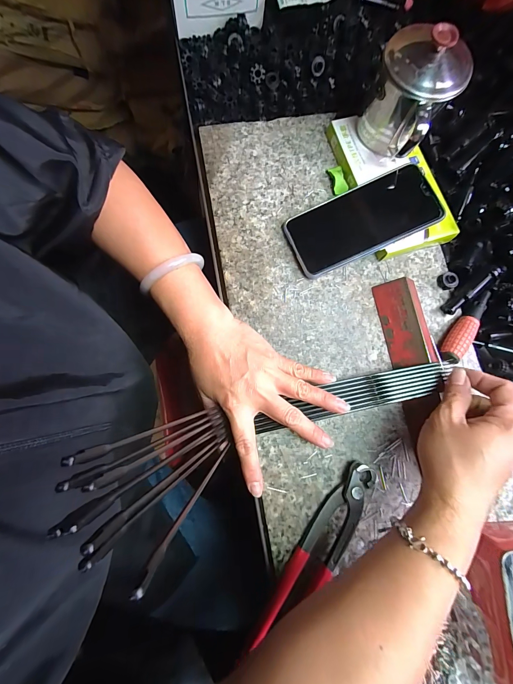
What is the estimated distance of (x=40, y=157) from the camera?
195 millimetres

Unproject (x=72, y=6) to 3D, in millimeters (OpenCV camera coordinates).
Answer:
(-444, -810, 636)

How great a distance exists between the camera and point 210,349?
27.7 centimetres

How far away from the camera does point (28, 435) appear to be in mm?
206

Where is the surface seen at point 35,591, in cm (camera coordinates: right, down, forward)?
(-12.9, 14.2, 18.0)

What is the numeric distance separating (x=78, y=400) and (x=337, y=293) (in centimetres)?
27.1

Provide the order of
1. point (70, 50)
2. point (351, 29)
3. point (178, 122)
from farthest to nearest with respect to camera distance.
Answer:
point (178, 122), point (70, 50), point (351, 29)

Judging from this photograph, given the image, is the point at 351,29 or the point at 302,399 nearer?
the point at 302,399

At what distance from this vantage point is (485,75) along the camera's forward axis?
37.8cm

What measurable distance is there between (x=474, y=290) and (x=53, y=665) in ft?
1.507

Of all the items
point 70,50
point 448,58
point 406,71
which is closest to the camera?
point 448,58

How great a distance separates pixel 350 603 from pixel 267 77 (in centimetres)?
52.4

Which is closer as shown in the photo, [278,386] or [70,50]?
[278,386]

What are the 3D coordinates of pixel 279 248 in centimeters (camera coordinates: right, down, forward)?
(2.5, -11.0, 32.9)

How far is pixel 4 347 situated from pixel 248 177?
29.4cm

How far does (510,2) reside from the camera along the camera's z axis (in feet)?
1.137

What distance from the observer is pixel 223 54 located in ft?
1.143

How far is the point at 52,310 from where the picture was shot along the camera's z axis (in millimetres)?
226

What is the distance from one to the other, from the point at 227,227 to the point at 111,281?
21.4 cm

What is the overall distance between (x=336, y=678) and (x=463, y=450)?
6.27 inches

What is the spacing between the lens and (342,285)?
0.331 meters

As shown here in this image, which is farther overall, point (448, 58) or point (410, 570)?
point (448, 58)

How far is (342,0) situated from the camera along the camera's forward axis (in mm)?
336
